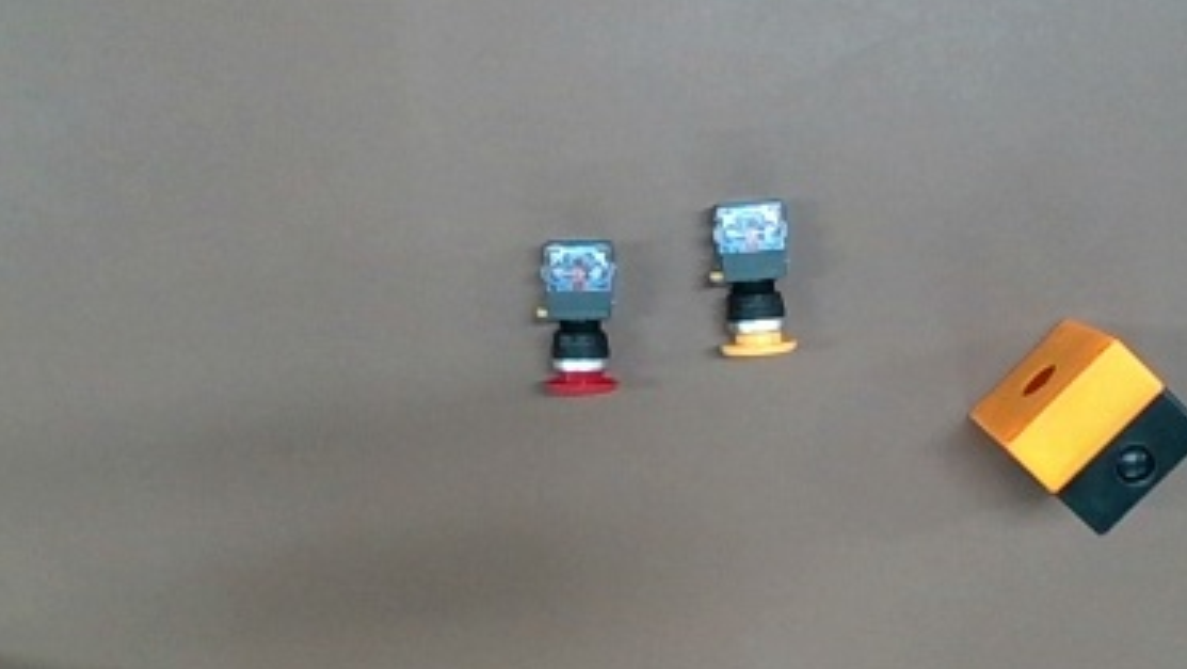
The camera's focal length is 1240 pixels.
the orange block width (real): 2.8 inches
